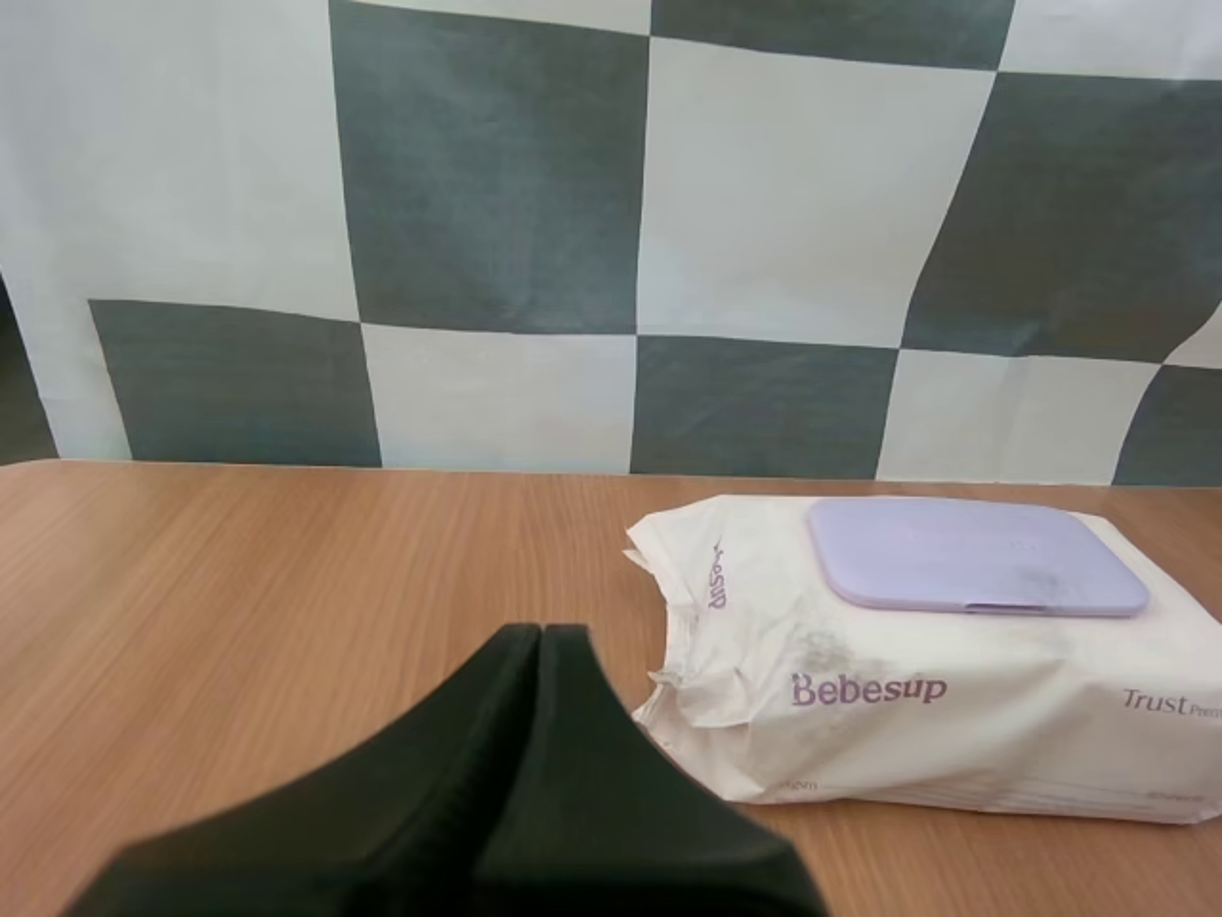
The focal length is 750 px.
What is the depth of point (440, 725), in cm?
8.6
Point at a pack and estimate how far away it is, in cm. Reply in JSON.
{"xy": [936, 669], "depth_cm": 23.4}
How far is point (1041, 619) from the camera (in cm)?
24.7
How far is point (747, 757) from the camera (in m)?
0.244
